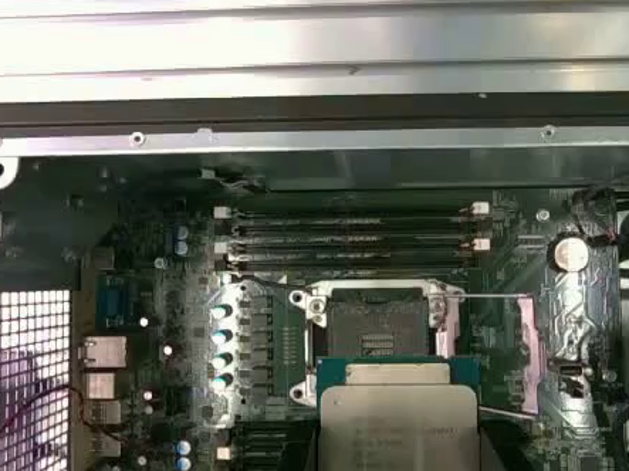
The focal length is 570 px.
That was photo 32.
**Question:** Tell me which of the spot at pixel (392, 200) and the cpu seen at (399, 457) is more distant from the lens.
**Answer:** The spot at pixel (392, 200)

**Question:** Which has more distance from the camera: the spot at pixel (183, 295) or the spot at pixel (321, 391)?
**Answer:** The spot at pixel (183, 295)

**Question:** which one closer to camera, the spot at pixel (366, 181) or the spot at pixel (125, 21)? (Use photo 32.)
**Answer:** The spot at pixel (366, 181)

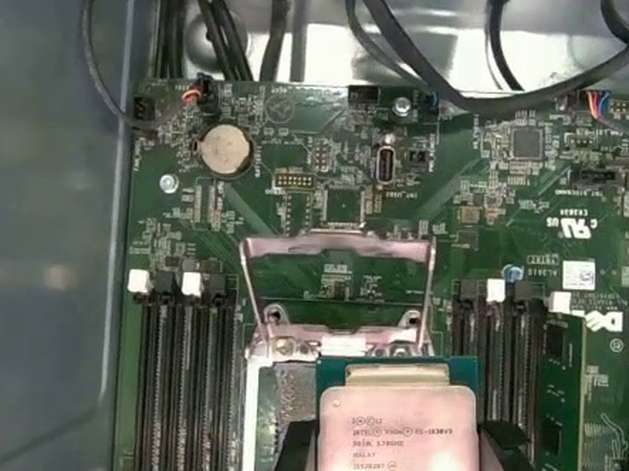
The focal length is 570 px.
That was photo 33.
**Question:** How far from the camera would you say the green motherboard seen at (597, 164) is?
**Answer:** Around 22.1 centimetres

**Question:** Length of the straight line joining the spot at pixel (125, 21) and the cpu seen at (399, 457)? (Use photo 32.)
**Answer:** Around 33.6 centimetres

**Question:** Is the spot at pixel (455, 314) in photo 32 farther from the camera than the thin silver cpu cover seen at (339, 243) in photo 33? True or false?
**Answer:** True

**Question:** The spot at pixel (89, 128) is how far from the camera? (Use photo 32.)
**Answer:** Around 19.7 centimetres

